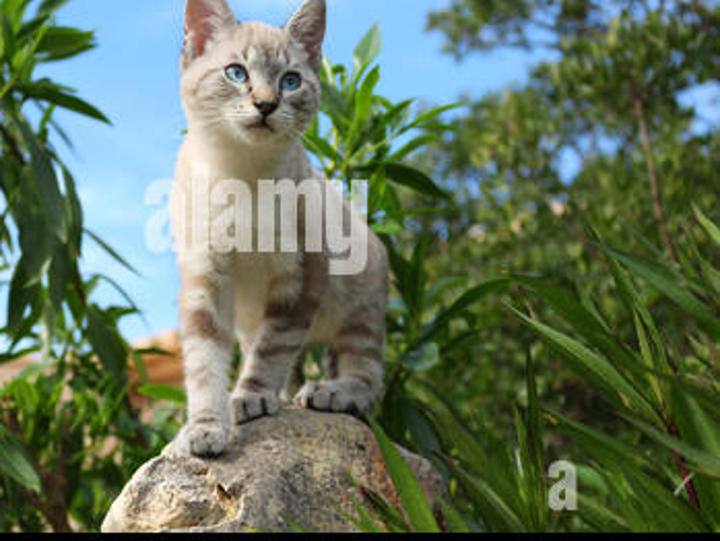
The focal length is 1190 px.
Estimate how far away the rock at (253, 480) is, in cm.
70.4
